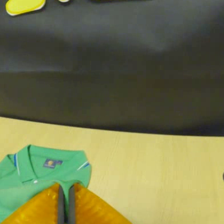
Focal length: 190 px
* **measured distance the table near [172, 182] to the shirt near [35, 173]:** 11.3 inches
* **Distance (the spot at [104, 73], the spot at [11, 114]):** 14.0 inches
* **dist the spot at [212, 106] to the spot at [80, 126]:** 14.1 inches
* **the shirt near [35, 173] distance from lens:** 13.6 inches
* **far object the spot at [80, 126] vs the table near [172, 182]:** the spot at [80, 126]
